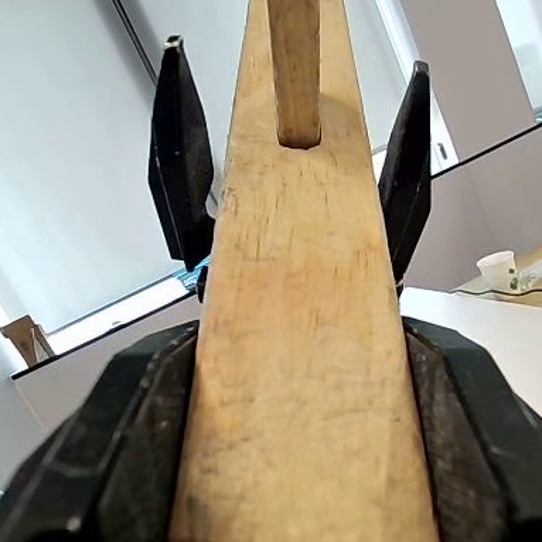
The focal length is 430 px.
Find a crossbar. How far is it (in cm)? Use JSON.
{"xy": [293, 47], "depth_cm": 10.5}
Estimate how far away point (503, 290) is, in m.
0.875
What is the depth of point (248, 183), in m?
0.111
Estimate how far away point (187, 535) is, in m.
0.066
